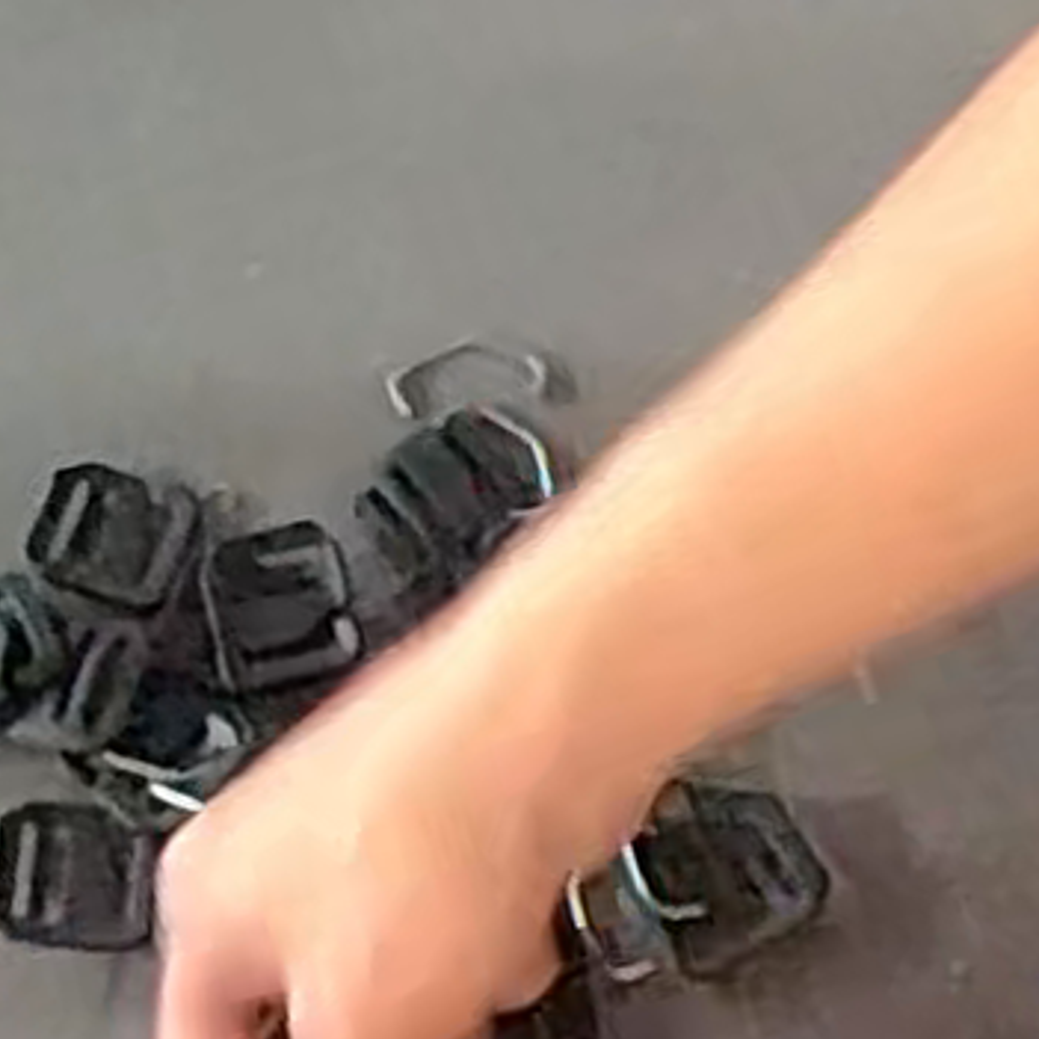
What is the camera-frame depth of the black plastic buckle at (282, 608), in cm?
46.7
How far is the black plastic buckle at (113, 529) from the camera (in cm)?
48.0
